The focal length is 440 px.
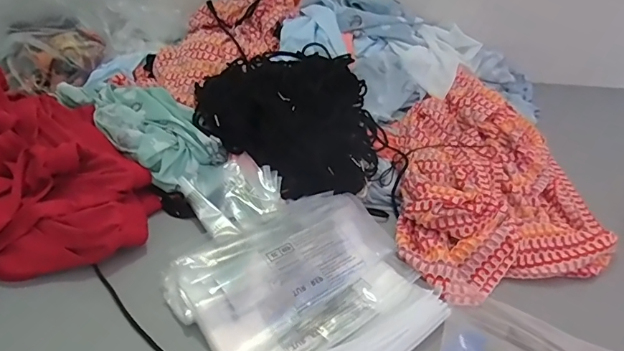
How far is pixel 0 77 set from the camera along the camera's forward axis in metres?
0.680

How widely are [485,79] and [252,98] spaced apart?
0.625 meters

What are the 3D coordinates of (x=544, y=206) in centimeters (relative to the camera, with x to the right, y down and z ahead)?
(39.7, 5.3, 74.5)

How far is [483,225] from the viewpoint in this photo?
0.677 metres

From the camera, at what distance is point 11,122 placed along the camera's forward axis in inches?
24.93

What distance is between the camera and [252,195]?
0.710m

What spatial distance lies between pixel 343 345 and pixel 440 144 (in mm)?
413

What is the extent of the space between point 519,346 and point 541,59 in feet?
3.776

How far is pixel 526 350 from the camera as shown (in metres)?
0.558

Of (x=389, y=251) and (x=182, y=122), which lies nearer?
(x=389, y=251)

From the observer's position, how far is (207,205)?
0.685m

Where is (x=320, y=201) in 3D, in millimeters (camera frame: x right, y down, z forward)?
(13, 41, 680)

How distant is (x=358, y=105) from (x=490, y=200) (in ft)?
0.942

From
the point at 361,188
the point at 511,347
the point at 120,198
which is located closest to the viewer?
the point at 511,347

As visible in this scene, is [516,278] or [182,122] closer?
[516,278]

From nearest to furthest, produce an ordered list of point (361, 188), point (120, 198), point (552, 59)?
point (120, 198) < point (361, 188) < point (552, 59)

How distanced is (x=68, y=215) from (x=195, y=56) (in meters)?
0.417

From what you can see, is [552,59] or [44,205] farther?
[552,59]

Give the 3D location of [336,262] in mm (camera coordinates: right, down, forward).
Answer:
(34, 119, 595)

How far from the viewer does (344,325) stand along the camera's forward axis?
0.567 m

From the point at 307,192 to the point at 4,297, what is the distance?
43.9cm

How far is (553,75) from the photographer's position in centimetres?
147.7

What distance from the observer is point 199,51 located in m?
0.870
